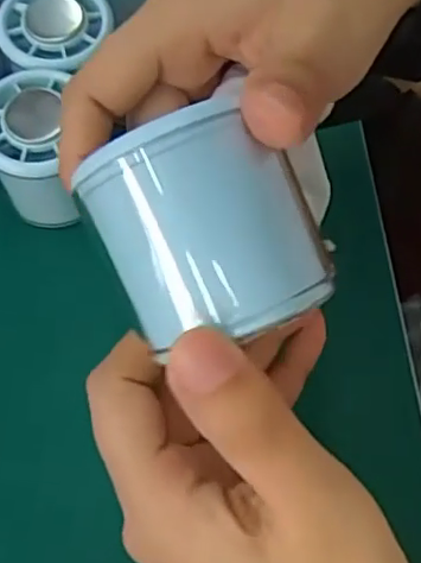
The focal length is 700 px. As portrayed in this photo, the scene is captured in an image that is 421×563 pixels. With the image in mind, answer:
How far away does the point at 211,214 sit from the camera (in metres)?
0.175

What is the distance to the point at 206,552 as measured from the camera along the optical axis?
0.597ft

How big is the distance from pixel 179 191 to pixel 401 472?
0.185 m

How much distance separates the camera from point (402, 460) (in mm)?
303

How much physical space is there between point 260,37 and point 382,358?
18.3 cm

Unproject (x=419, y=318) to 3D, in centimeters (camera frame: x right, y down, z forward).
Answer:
(15.4, 2.7, 52.2)

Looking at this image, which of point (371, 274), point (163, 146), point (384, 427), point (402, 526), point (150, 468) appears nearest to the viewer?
point (163, 146)

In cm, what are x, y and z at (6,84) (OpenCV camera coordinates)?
(-9.5, -9.1, 31.8)

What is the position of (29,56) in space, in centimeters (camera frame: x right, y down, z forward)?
(-8.7, -10.8, 32.8)

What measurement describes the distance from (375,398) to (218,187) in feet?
0.589

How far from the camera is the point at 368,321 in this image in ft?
1.132

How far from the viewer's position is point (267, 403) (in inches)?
6.50

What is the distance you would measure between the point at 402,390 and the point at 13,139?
0.689ft

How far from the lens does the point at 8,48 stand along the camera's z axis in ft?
1.082

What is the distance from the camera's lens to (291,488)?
0.549ft

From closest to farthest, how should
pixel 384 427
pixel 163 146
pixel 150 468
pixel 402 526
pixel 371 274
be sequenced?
pixel 163 146 → pixel 150 468 → pixel 402 526 → pixel 384 427 → pixel 371 274

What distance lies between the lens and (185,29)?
7.89 inches

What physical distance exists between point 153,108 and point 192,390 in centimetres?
10.0

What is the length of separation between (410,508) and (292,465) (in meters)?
0.143

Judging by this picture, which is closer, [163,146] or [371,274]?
[163,146]

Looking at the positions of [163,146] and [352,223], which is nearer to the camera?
[163,146]

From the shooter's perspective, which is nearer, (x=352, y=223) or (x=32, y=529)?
(x=32, y=529)

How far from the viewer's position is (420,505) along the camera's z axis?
289 millimetres
